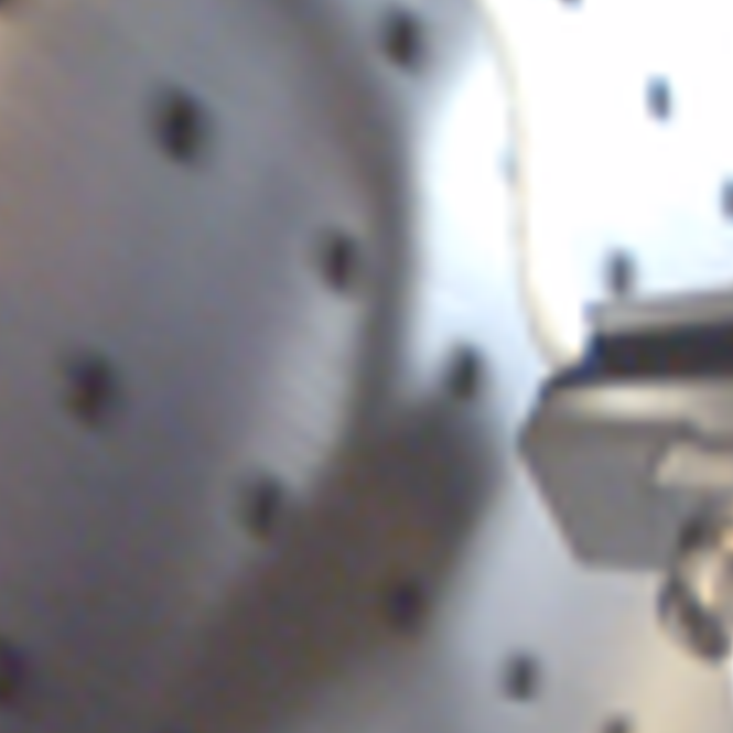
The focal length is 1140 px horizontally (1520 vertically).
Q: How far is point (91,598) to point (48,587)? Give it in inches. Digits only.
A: 0.2
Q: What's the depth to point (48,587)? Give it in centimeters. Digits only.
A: 11.6
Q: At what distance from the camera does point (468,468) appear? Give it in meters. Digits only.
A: 0.153
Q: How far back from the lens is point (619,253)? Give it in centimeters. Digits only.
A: 17.4
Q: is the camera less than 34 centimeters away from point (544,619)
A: Yep.
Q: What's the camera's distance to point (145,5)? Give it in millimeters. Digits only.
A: 122
